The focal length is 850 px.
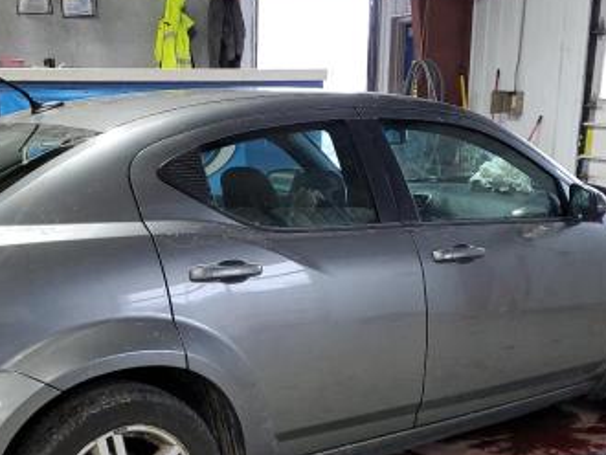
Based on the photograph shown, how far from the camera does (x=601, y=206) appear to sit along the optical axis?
3.31m

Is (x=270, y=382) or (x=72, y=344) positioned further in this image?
(x=270, y=382)

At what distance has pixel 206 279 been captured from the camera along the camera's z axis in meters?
2.24

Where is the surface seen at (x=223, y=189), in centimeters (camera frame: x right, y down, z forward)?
(-23, -11, 242)

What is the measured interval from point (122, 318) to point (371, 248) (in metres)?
0.86

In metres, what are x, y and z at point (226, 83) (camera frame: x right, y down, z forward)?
(-0.70, -1.30, 7.81)

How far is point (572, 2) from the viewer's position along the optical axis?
904 cm

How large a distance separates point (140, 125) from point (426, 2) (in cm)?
858

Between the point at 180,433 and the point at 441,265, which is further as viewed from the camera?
the point at 441,265

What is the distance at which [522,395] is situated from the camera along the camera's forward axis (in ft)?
10.4

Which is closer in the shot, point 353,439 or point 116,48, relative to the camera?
point 353,439

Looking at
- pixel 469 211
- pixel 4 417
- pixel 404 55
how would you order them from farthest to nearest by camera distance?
pixel 404 55 > pixel 469 211 > pixel 4 417

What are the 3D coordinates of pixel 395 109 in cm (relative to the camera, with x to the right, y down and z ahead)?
(30, -39, 290)

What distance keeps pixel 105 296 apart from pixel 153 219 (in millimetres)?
268

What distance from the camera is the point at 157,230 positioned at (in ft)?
7.23

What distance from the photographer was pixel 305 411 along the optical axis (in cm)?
249

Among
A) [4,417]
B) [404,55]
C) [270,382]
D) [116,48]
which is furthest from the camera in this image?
[404,55]

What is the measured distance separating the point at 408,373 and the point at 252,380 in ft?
1.99

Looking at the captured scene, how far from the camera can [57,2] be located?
29.0 feet

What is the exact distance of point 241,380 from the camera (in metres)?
2.31

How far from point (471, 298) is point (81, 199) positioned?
4.41ft

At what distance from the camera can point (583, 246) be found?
3.24 meters

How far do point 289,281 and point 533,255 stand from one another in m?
1.06
